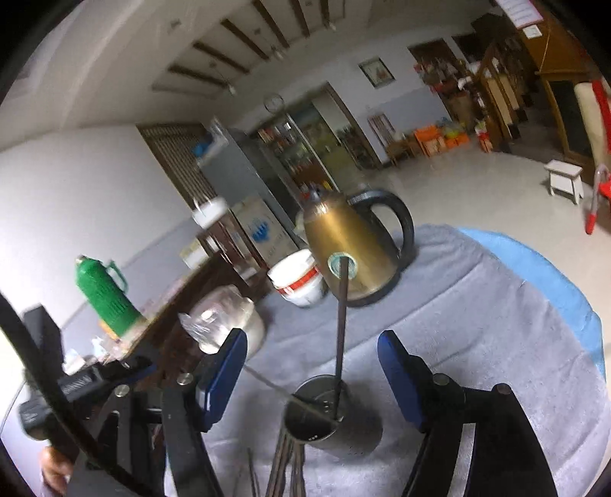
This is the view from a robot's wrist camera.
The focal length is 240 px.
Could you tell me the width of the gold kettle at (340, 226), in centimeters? Approx. 20.2 centimeters
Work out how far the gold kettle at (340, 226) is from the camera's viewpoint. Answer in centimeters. Approx. 39.8 centimeters
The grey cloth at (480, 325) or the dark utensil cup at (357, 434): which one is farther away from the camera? The grey cloth
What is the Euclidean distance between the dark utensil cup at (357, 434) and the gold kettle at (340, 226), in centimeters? Approx. 31.6 centimeters
